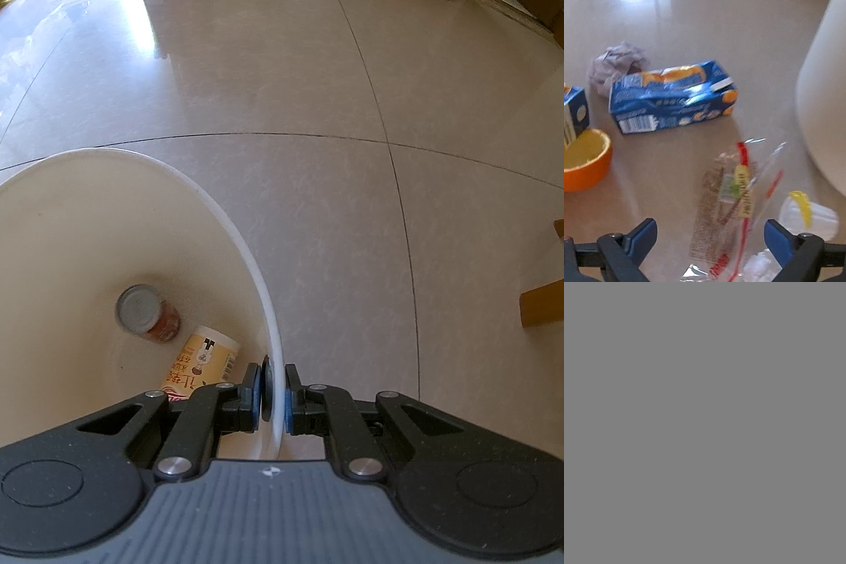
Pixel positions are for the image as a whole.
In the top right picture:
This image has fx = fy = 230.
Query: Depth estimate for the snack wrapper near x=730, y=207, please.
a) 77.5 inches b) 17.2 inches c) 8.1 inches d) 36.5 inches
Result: c) 8.1 inches
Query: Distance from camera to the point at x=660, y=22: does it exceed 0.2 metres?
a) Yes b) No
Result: a) Yes
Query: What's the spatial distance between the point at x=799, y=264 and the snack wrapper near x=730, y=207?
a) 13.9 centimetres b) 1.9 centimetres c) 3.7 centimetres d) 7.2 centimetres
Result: a) 13.9 centimetres
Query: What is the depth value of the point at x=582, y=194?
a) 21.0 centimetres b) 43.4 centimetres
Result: a) 21.0 centimetres
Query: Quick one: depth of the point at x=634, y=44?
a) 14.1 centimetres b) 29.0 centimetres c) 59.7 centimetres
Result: b) 29.0 centimetres
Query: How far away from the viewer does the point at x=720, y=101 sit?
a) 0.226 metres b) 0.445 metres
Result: a) 0.226 metres
